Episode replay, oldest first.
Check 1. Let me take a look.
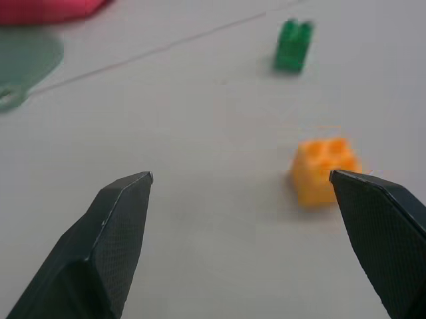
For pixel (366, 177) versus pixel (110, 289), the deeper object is pixel (366, 177).
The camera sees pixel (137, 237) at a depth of 8.1 centimetres.
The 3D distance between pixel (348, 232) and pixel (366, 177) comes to 2.0 centimetres.
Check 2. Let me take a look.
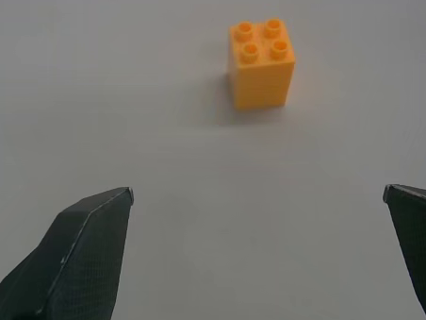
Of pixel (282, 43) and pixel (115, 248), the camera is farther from pixel (282, 43).
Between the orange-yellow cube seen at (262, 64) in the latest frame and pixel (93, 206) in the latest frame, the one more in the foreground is pixel (93, 206) in the latest frame.
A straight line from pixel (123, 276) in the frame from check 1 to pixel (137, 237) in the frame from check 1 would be 1.4 centimetres long.
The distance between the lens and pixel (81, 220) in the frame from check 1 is 6.4 centimetres.
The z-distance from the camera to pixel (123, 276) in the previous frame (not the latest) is 6.9 centimetres.
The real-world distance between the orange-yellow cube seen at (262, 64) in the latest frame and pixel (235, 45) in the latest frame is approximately 1.8 centimetres.
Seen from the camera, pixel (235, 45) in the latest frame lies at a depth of 19.1 centimetres.
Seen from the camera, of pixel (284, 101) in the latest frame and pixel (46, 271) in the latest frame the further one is pixel (284, 101) in the latest frame.
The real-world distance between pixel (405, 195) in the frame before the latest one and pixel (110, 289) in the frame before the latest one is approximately 8.0 centimetres.
